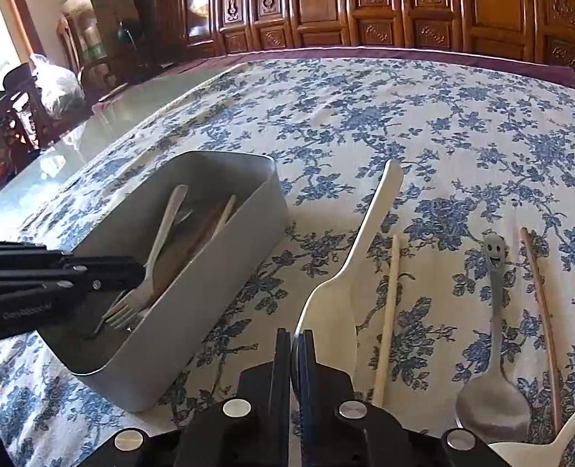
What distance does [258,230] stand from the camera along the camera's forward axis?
244 mm

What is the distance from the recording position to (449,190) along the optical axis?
27.5 cm

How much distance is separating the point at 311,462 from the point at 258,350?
0.142 m

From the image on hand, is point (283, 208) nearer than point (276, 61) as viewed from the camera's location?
Yes

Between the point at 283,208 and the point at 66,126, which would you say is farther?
the point at 66,126

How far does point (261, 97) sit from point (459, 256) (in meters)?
0.432

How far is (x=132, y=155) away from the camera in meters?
0.493

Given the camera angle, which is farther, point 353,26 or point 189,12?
point 189,12

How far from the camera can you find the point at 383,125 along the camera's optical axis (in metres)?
0.384

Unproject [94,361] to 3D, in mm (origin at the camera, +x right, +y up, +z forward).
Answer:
(-147, -94, 218)

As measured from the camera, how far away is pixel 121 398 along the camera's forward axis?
16.7cm

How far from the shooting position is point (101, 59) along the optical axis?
4.918 ft

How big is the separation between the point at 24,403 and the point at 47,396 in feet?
0.102

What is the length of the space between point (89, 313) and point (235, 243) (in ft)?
0.476

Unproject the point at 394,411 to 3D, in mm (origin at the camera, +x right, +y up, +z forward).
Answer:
(56, -92, 156)

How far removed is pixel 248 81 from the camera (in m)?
0.638

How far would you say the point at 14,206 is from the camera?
51.2 cm

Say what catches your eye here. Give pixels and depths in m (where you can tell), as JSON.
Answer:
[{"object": "pale chopstick", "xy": [388, 315], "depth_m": 0.196}, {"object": "grey metal tray", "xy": [240, 236], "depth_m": 0.226}, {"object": "blue floral tablecloth", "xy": [464, 129], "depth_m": 0.349}, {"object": "smiley metal spoon", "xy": [495, 326], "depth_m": 0.173}, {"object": "brown chopstick", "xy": [545, 315], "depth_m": 0.165}, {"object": "white plastic spoon", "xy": [352, 269]}]
